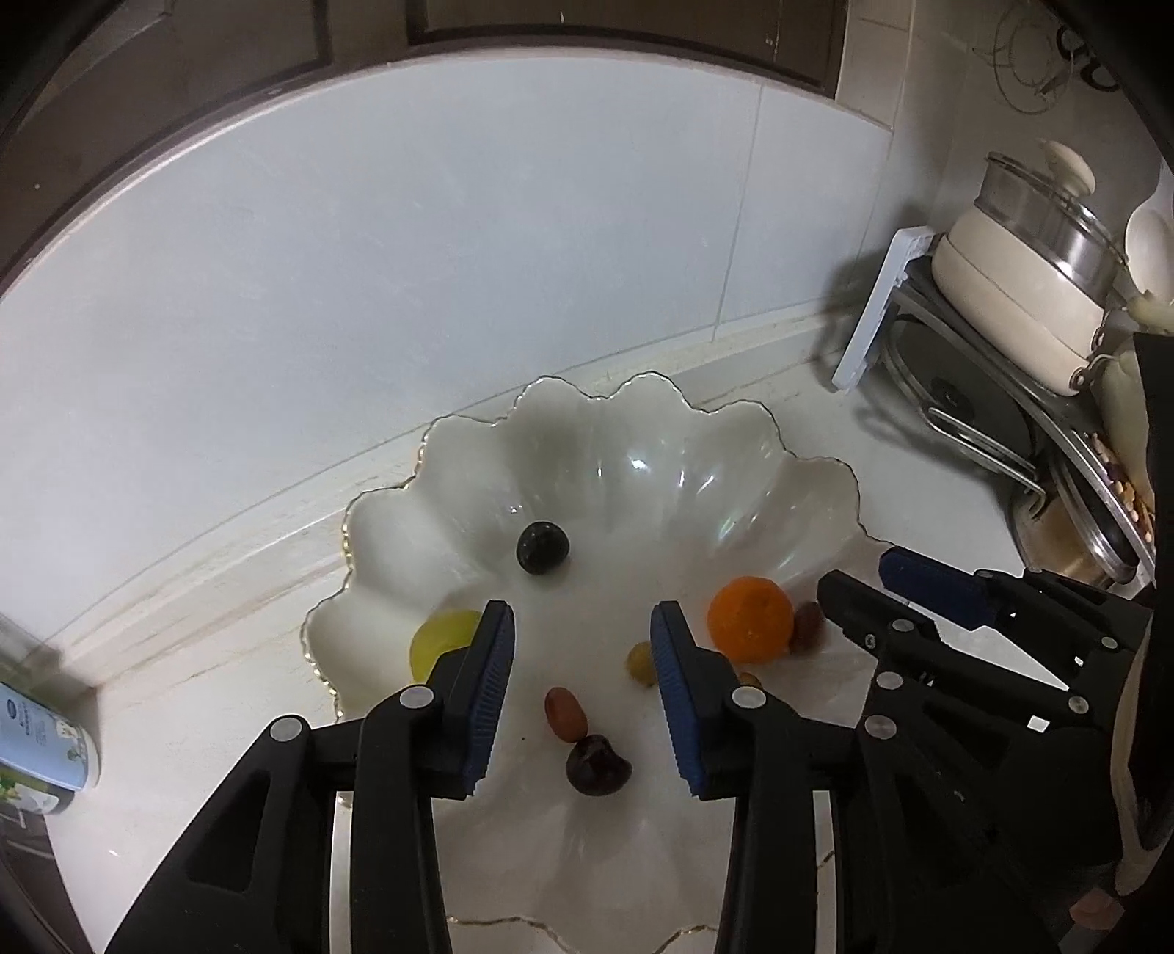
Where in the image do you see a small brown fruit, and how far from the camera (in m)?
<805, 626>, 0.213 m
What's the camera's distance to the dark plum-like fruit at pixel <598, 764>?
Around 0.172 m
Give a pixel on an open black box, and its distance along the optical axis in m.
Not in the image
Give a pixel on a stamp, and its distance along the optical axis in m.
Not found
